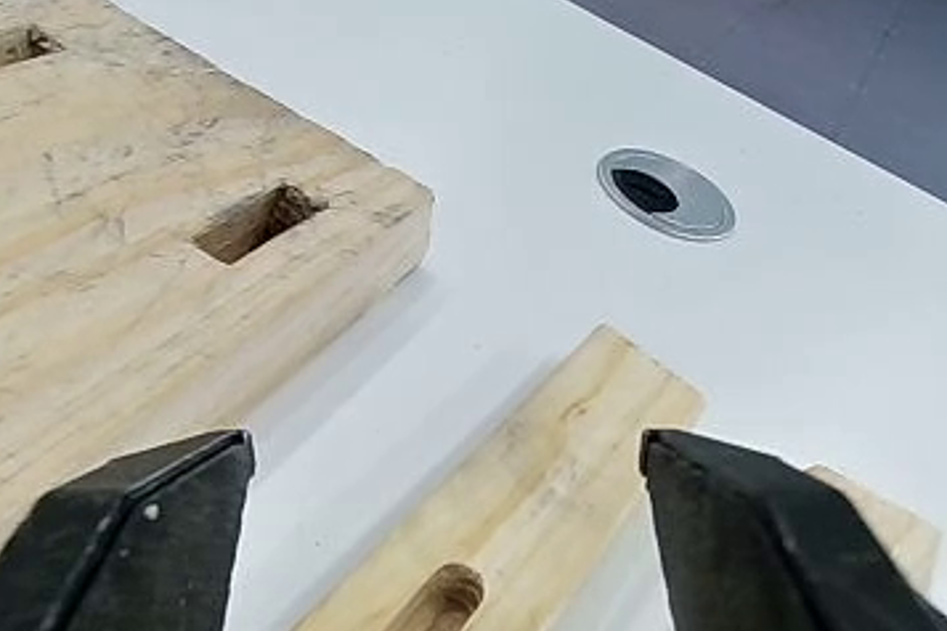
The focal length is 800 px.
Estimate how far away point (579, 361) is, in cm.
20.5
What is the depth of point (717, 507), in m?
0.079
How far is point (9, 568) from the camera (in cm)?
6.5
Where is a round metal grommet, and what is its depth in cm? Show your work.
Position in the image: (656, 189)
Opposite edges: (598, 161), (733, 229)
Size in pixels = sqrt((733 - 598)^2 + (229 - 161)^2) = 151 px
Real size: about 5.9 cm
Distance = focal length * real size / size in pixels = 800 * 5.9 / 151 = 31.3 cm
